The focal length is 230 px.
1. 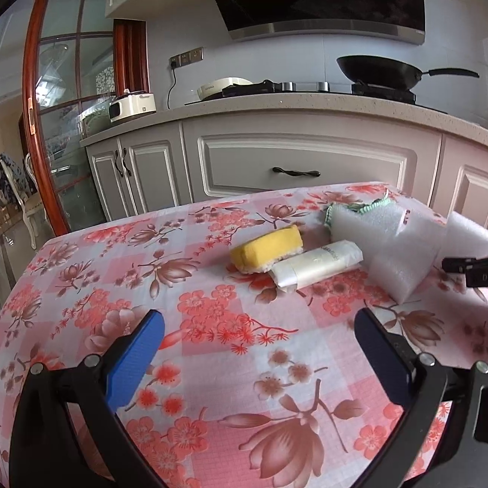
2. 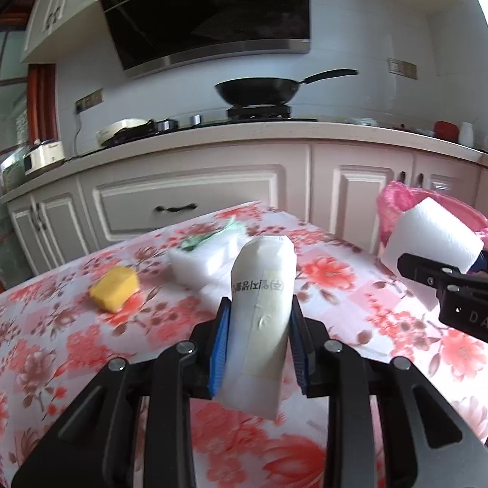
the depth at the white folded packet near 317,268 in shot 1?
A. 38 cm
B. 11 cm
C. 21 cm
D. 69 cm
C. 21 cm

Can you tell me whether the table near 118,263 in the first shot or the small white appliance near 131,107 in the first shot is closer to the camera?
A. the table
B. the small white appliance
A. the table

